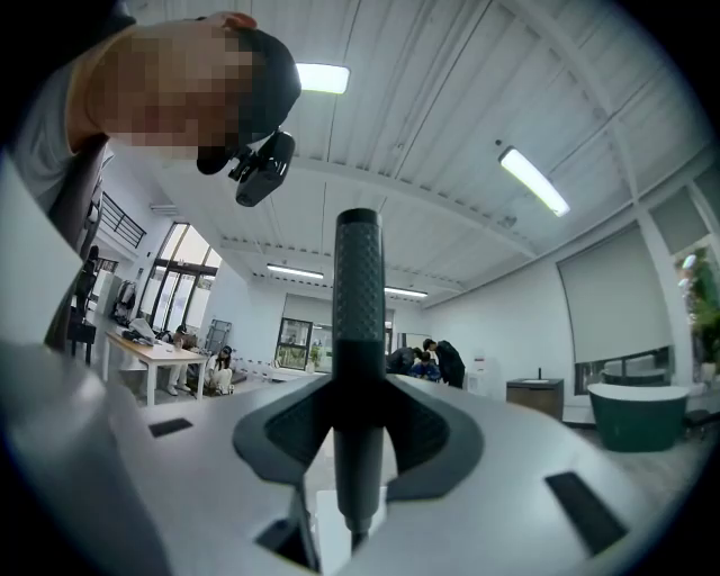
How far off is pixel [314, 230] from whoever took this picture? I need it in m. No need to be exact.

~2.51m

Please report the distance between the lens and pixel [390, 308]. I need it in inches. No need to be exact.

~204in

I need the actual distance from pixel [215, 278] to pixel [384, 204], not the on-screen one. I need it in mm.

~5268mm

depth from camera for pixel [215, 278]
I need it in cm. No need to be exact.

~419cm

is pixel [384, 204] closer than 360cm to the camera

yes

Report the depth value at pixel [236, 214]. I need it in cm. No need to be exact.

~216cm

